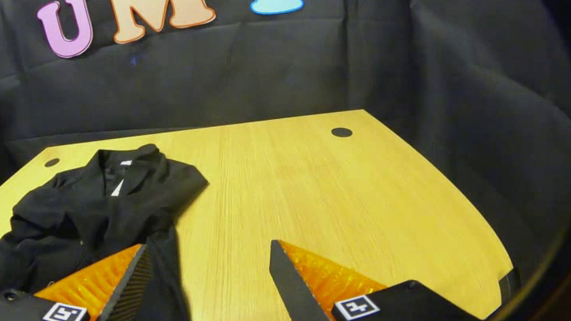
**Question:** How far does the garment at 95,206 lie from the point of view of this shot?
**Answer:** 350 mm

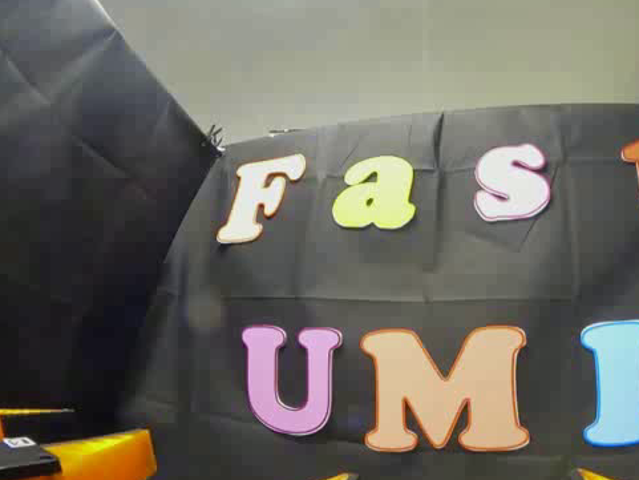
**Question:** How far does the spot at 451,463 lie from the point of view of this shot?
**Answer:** 738 mm

